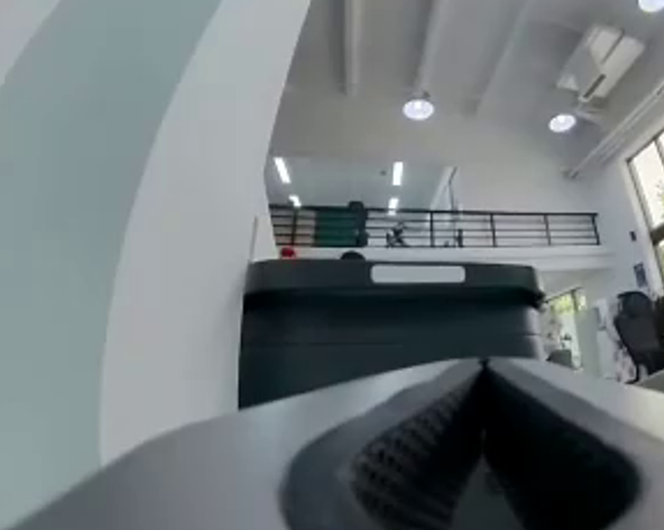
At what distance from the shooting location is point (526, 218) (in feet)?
19.68

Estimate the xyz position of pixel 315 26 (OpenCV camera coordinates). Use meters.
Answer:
(-0.543, -3.892, 5.247)

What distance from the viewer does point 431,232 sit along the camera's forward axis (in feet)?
20.60

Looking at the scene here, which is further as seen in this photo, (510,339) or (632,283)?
(632,283)

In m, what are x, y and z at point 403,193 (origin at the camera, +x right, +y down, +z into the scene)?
(1.309, -1.350, 6.513)

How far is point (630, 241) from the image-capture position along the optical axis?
5.05 m

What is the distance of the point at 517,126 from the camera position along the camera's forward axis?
6100 mm

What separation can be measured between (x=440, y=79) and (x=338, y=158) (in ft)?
7.94

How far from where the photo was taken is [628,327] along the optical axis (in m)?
1.71

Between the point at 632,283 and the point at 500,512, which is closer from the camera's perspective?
the point at 500,512

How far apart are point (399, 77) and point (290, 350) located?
21.707ft

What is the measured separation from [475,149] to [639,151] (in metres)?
3.47

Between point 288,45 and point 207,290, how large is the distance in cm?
39.7

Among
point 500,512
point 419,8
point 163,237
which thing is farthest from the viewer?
point 419,8

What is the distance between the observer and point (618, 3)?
2.94 metres

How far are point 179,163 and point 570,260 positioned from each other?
23.807 feet

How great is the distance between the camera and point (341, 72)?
6.19 metres

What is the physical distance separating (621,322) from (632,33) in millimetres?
5175

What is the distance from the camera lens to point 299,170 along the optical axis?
675.2 cm

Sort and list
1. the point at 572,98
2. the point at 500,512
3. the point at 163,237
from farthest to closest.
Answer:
the point at 572,98 → the point at 500,512 → the point at 163,237

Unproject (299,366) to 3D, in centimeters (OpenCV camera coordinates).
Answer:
(-4.5, 13.2, 48.5)

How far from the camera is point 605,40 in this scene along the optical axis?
3.44 m

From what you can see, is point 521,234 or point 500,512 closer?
point 500,512
